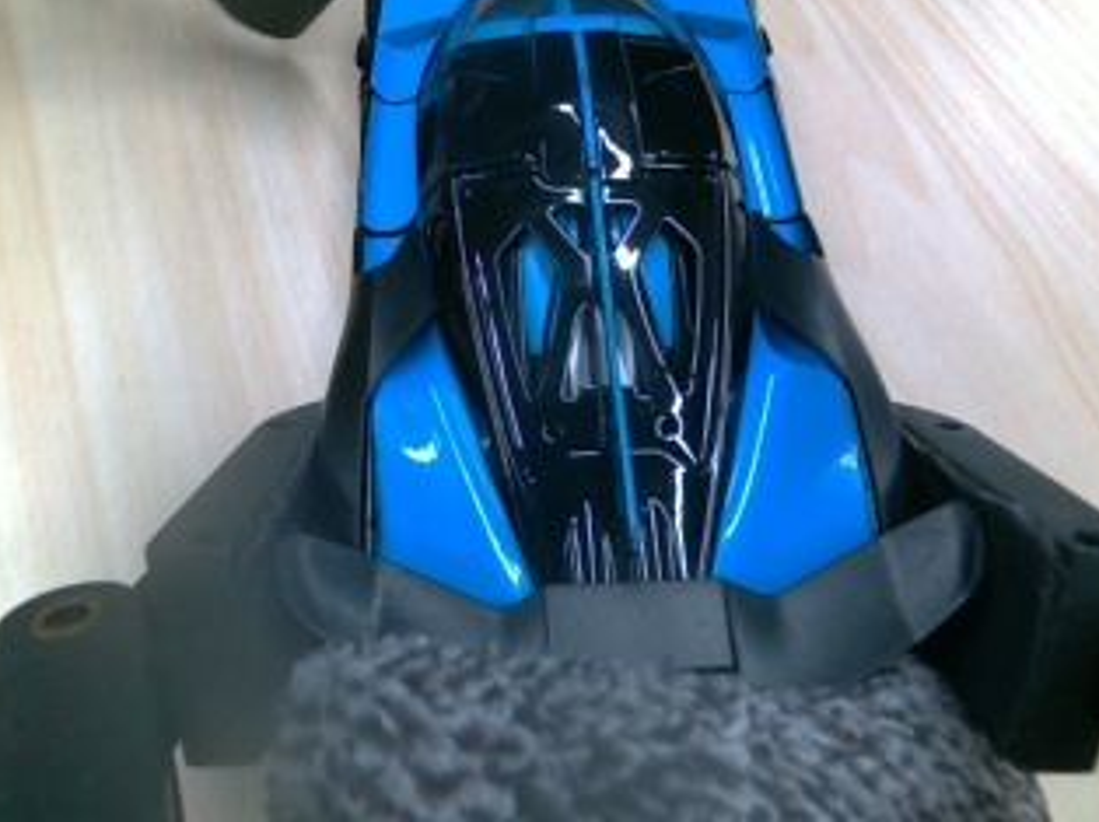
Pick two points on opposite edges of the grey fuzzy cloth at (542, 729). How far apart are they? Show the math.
Actual size ≈ 6.0 cm
Opposite edges: (285, 728), (974, 732)
Size in the image = √((974 - 285)² + (732 - 728)²) = 689 px
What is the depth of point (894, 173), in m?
0.146
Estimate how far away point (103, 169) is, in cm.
13.8
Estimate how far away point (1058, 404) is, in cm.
12.6
